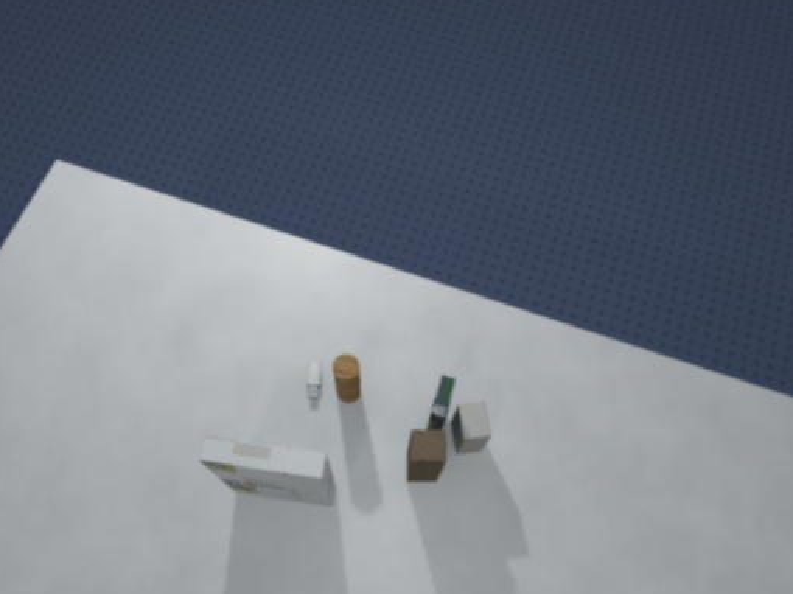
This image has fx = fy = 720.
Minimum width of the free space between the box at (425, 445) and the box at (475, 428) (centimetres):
1.9
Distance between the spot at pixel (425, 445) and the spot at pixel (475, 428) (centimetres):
6.3
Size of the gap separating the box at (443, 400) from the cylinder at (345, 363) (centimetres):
7.1
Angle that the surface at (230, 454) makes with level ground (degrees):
0
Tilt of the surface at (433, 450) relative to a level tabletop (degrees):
0
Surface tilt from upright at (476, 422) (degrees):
90
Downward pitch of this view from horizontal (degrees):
66
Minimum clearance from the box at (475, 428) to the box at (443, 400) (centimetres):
0.8
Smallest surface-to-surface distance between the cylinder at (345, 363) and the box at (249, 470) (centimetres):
8.2
